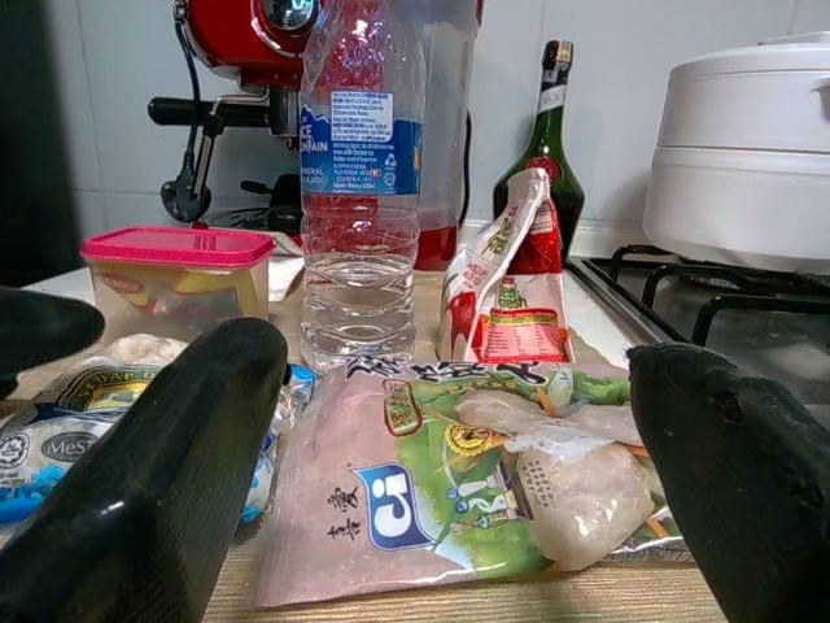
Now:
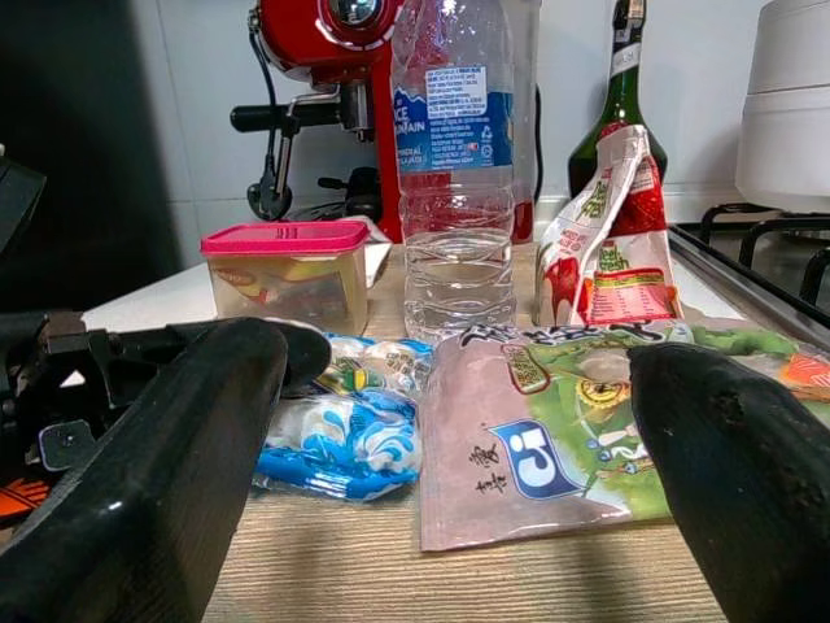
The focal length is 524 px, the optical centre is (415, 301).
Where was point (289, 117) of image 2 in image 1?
[213, 116]
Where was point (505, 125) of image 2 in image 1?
[411, 154]
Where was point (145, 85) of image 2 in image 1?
[57, 61]
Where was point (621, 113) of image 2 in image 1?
[546, 149]
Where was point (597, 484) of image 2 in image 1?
[448, 538]
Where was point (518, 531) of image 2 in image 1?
[360, 587]
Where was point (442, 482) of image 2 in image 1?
[295, 524]
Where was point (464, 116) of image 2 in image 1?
[368, 141]
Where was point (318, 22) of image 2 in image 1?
[253, 22]
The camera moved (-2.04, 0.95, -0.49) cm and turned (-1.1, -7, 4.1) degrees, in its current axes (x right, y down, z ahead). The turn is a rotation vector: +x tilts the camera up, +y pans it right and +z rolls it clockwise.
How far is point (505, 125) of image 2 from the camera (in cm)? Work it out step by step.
In image 1: (411, 154)
Lens distortion: small
Without the rotation = (411, 154) rotated by (1.1, 7, -4.1) degrees = (464, 141)
Disparity in x = 464 − 505 = -41 px
Pixels from centre = 464 − 415 = 49 px
Depth = (focal length × move right − pixels from centre × move ahead) / disparity = (524 × (-2.04) − 49 × (-0.49)) / (-41) = (-1068.96 − (-24.01)) / (-41) = -1044.95 / (-41) = 25.5 cm
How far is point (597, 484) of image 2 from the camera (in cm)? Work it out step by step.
In image 1: (448, 538)
Lens distortion: small
Without the rotation = (448, 538) rotated by (1.1, 7, -4.1) degrees = (529, 525)
Disparity in x = 529 − 597 = -68 px
Pixels from centre = 529 − 415 = 114 px
Depth = (focal length × move right − pixels from centre × move ahead) / disparity = (524 × (-2.04) − 114 × (-0.49)) / (-68) = (-1068.96 − (-55.86)) / (-68) = -1013.1 / (-68) = 14.9 cm
